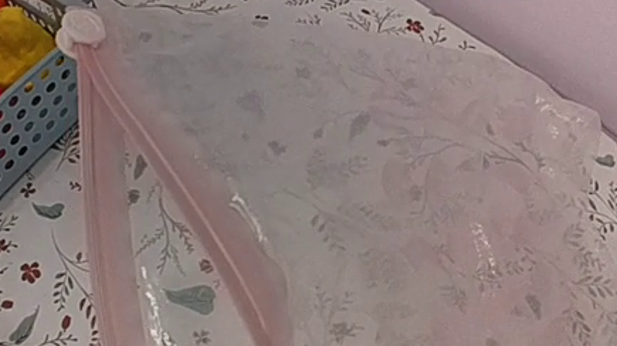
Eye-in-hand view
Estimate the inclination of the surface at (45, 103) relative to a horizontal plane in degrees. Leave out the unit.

86

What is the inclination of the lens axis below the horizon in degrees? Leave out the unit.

59

